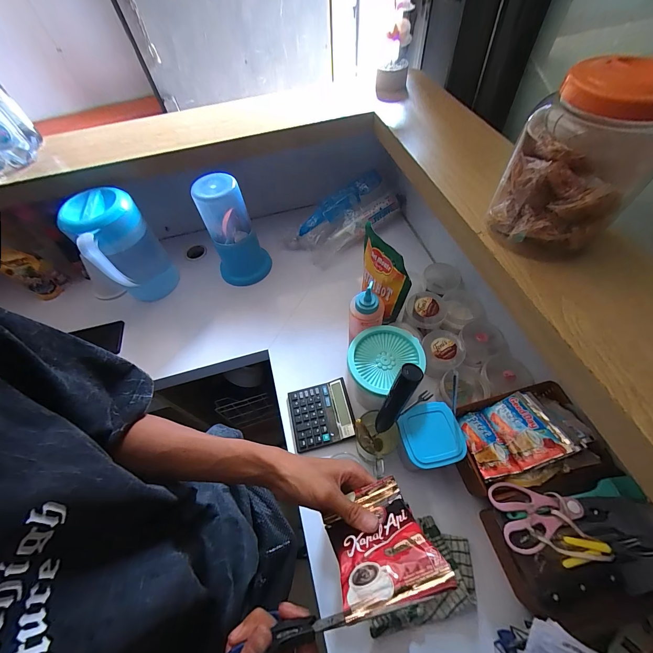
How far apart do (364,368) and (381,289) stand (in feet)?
0.604

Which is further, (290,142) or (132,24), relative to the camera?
(132,24)

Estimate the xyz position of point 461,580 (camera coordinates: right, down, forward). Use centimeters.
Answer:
(21.6, 40.6, 47.0)

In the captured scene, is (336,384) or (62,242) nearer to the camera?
(336,384)

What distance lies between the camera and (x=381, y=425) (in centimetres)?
50.7

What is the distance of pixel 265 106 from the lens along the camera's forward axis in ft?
2.601

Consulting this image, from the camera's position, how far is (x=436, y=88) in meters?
0.689

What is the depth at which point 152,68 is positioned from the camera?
1247mm

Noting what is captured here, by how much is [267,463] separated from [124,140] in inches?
31.58

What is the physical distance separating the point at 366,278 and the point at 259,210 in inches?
22.09

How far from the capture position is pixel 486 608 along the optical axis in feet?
1.517

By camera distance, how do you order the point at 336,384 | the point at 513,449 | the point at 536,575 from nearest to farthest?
the point at 536,575 → the point at 513,449 → the point at 336,384

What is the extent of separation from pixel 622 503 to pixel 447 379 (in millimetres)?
293

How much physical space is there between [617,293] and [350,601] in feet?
1.591

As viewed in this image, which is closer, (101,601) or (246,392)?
(101,601)

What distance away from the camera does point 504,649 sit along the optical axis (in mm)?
429

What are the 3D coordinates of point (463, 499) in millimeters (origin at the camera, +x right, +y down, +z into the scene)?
(250, 317, 538)

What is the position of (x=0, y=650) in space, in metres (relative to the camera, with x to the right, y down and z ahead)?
(-0.201, 0.200, 0.181)

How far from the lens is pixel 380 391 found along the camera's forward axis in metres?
0.496

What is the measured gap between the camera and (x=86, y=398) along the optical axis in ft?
1.023

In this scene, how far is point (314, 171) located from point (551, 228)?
64.6 cm

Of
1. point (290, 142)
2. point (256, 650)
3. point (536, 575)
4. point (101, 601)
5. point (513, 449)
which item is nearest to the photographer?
point (256, 650)

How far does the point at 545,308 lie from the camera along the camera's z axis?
1.284 ft
